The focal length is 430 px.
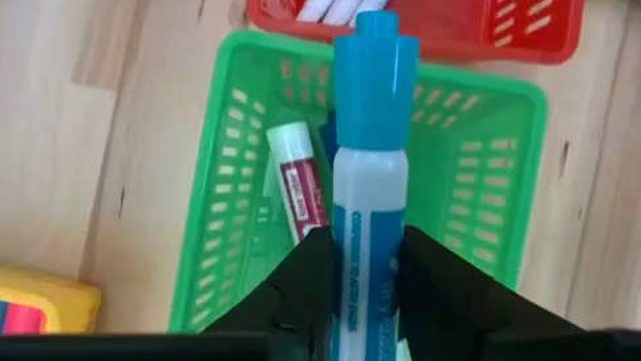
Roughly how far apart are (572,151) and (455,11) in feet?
0.285

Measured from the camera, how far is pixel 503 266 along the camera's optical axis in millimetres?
148

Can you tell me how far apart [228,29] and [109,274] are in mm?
130

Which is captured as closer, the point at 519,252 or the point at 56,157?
the point at 519,252

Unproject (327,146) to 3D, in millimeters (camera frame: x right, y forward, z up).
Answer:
(3, 193, 15)

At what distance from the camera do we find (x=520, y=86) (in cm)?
14.4

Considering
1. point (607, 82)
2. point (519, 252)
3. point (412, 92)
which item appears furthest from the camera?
point (607, 82)

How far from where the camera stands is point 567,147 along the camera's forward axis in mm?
201

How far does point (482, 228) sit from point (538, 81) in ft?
0.278

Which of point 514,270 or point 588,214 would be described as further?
point 588,214

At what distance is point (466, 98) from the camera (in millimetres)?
160

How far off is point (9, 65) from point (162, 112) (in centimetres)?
7.7

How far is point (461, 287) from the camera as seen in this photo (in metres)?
0.072

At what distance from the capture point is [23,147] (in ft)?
0.676

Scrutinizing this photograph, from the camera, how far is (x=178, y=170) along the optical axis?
205mm

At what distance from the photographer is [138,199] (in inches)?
8.11

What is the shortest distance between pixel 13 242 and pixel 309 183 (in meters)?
0.147

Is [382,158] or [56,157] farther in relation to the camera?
[56,157]

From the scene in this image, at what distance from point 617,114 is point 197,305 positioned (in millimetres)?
207

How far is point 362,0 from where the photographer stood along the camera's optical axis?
19.2 centimetres

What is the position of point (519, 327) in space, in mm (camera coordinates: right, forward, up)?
(28, 59, -20)

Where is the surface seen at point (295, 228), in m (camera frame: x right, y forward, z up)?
(-0.011, 0.187, -0.021)

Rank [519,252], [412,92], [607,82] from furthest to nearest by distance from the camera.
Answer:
[607,82] > [519,252] > [412,92]
